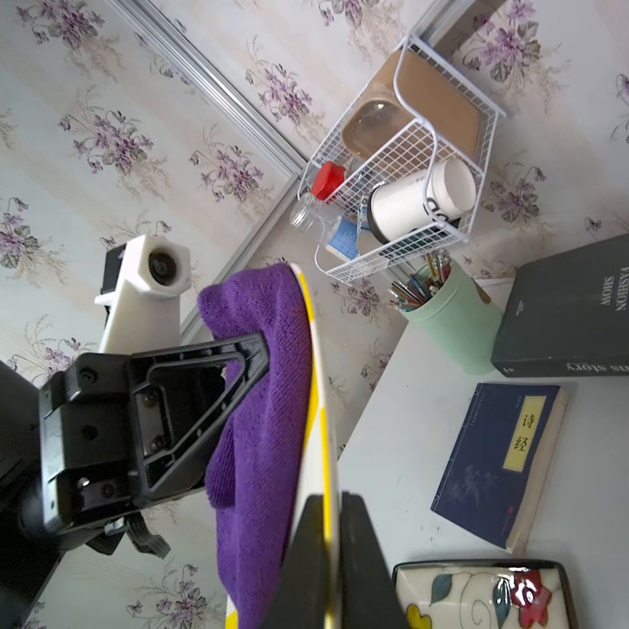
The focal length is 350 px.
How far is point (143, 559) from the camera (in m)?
0.623
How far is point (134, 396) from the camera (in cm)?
16.8
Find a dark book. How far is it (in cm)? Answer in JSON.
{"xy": [591, 297], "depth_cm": 43.6}
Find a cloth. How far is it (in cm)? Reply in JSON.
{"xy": [252, 475], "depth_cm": 13.4}
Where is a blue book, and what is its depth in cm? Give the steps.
Location: (486, 499)
Edge pixels: (475, 534), (526, 384)
Span in the image = √((526 − 475)² + (534 − 384)²) = 158 px
True span ≈ 18.6 cm
Distance = focal length × true span / span in the image = 350 × 18.6 / 158 = 41.2 cm
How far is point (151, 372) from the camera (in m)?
0.171
